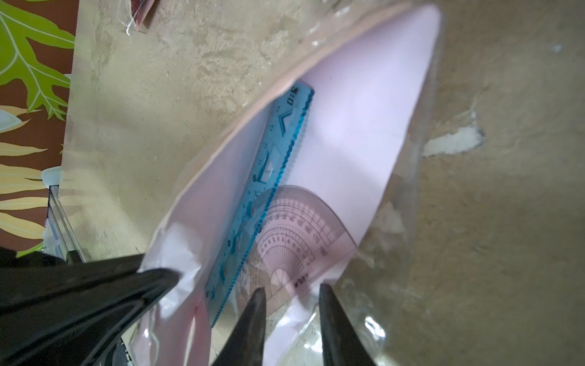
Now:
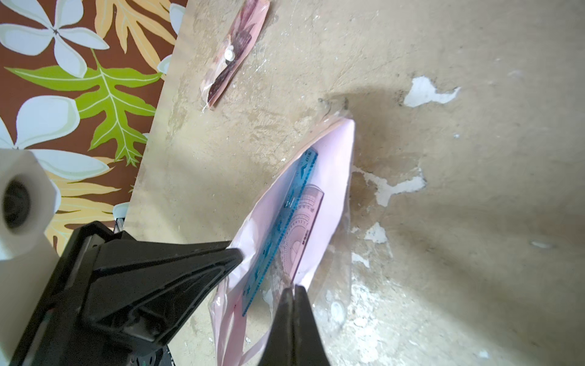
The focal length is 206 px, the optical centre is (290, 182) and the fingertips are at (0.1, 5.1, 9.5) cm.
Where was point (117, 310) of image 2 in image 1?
out of view
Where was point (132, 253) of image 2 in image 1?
out of view
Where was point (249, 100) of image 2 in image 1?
[193, 12]
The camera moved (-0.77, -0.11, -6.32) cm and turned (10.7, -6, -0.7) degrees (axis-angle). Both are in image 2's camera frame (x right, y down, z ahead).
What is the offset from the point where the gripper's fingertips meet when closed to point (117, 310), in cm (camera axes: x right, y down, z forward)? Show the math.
Same point in image 1: out of view, so can't triangulate
Depth by eye ≈ 10.7 cm
Right of the camera ≈ -9.1 cm
Down from the camera ≈ 6.3 cm
From the fingertips = (right, down, depth) - fingertips = (-9.1, 6.3, 10.7) - (0.1, 5.1, 9.5) = (-9.2, 1.2, 1.2) cm
Between the fingers? no
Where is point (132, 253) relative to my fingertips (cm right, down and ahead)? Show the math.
Same point in image 1: out of view, so can't triangulate
Depth by eye ≈ 12.9 cm
Right of the camera ≈ -10.0 cm
Down from the camera ≈ 4.2 cm
From the fingertips = (right, down, depth) - fingertips = (-10.0, 4.2, 12.9) - (0.1, 5.1, 9.5) = (-10.1, -0.9, 3.4) cm
Between the fingers? no
